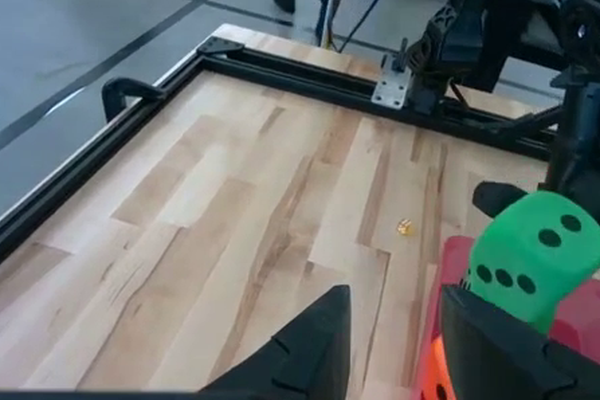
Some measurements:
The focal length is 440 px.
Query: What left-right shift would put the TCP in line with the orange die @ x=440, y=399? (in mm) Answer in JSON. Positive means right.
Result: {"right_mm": 54}
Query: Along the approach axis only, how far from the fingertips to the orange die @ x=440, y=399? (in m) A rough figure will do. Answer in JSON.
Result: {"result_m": 0.18}
